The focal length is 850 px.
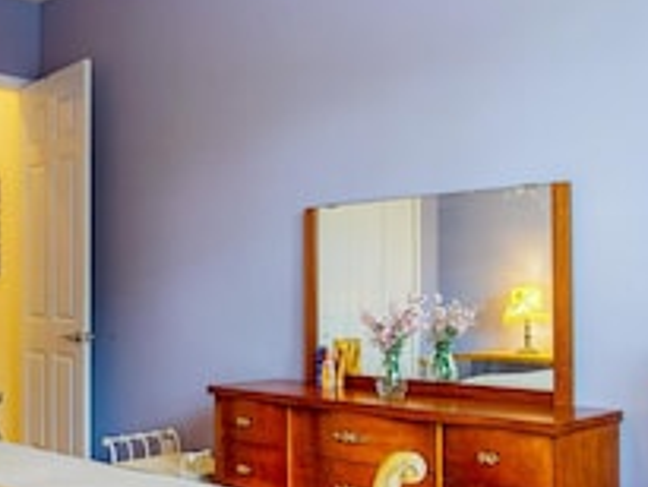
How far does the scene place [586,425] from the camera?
8.62 feet

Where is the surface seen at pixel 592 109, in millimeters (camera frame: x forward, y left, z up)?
(2918, -794, 412)

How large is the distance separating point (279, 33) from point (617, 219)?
1609 mm

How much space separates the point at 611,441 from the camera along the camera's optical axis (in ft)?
9.16

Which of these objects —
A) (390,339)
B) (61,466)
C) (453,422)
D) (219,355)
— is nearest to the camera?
(61,466)

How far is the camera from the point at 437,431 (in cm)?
270

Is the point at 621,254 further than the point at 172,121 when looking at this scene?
No

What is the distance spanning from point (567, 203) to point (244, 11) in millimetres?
1702

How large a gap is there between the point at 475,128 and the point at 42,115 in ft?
7.95

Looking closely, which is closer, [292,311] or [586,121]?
[586,121]

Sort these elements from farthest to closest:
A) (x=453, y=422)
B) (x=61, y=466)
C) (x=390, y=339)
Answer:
(x=390, y=339), (x=453, y=422), (x=61, y=466)

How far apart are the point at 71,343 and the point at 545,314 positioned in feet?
7.65

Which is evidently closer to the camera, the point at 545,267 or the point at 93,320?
the point at 545,267

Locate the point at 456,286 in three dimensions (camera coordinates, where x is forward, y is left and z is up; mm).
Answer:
(3122, -425, -154)

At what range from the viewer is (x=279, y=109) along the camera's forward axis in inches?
146

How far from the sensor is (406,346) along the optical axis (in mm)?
3208

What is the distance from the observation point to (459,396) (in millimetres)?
3035

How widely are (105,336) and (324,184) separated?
1.61 metres

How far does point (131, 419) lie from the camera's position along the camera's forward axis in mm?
4252

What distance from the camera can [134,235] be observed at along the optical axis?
14.1ft

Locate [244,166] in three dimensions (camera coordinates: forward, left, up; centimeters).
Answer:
(383, 38, 34)

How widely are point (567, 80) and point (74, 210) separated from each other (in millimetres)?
2374

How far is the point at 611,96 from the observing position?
2885 millimetres
